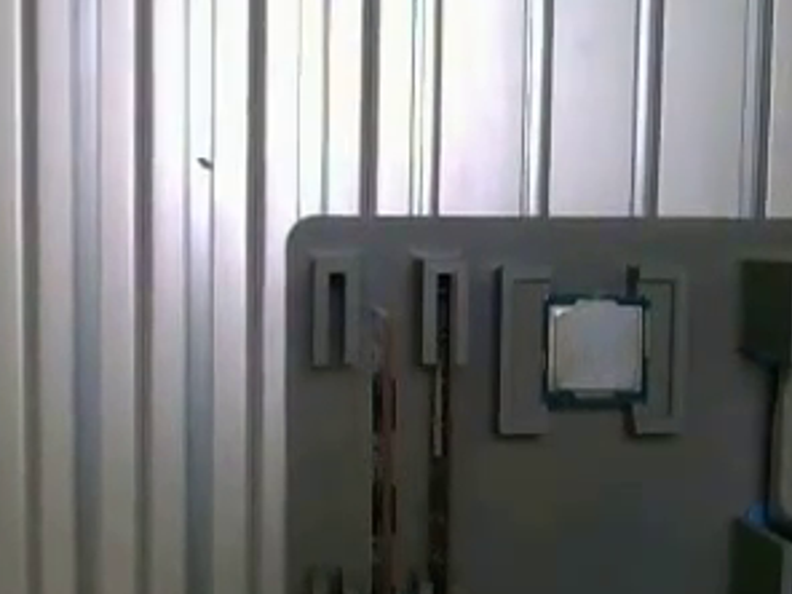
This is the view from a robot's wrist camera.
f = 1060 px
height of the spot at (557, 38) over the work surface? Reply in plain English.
It's 0.0 cm up.
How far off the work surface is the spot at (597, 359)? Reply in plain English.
Its height is 1.9 cm.
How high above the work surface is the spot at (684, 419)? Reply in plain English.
It's 1.6 cm up.
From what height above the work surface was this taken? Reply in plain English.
The camera is at 37.6 cm.
